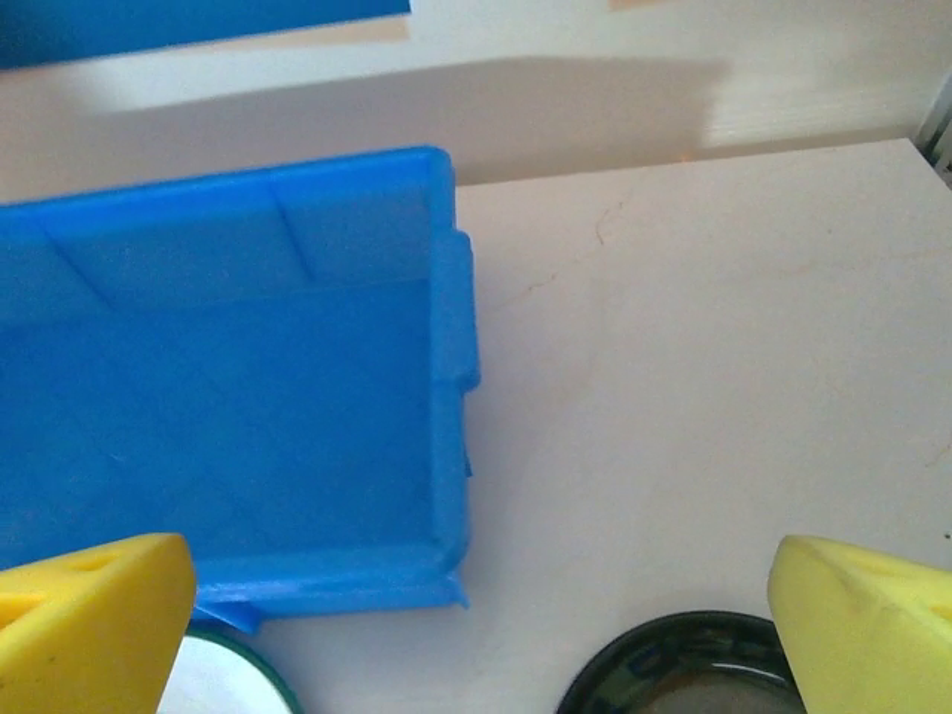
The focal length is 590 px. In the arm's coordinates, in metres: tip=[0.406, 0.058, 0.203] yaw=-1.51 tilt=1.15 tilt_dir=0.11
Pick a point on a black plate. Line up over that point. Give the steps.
Black plate: at (684, 670)
Going straight down, the gripper lands: below the image
Error right in the image ≈ 0.066 m
Error up in the image ≈ 0.018 m
Image right, in the arm's axes = (cos(yaw), sin(yaw)) = (cos(-1.51), sin(-1.51)) = (0.061, -0.998)
Image up, in the arm's axes = (-sin(yaw), cos(yaw)) = (0.998, 0.061)
Move = error right * image right + error up * image up = 0.066 * (0.061, -0.998) + 0.018 * (0.998, 0.061) = (0.022, -0.065) m
Target = tip + move = (0.406, 0.058) + (0.022, -0.065) = (0.428, -0.007) m
Length of the move = sqrt(0.022^2 + (-0.065)^2) = 0.069 m
Lined up before moving (within 0.02 m)? 0.069 >= 0.02, so no
